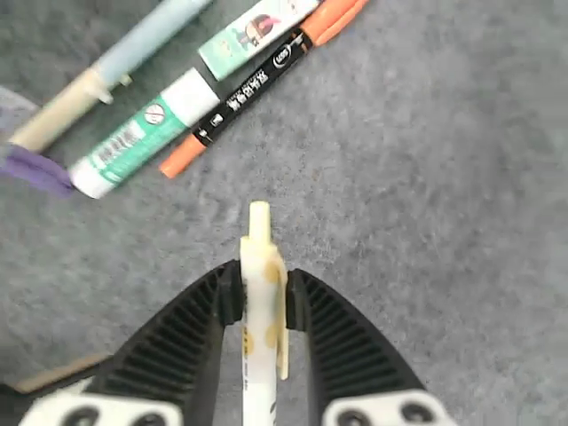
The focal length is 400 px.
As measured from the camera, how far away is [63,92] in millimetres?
206

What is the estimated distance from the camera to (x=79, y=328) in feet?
0.797

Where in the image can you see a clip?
[258, 240]

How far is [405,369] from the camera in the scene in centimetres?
8.7

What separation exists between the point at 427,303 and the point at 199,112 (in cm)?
18.5

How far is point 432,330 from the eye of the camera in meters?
0.267

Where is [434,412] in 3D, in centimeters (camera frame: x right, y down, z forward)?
(2.8, 3.7, 7.4)

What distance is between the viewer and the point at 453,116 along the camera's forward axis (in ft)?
0.783

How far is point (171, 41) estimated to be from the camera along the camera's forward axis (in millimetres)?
213

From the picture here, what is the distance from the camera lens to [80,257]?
23.4cm

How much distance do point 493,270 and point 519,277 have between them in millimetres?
20

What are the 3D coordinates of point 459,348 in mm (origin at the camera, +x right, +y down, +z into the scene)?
(121, 94, 272)

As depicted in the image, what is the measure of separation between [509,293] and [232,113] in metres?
0.214

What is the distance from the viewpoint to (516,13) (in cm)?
23.0
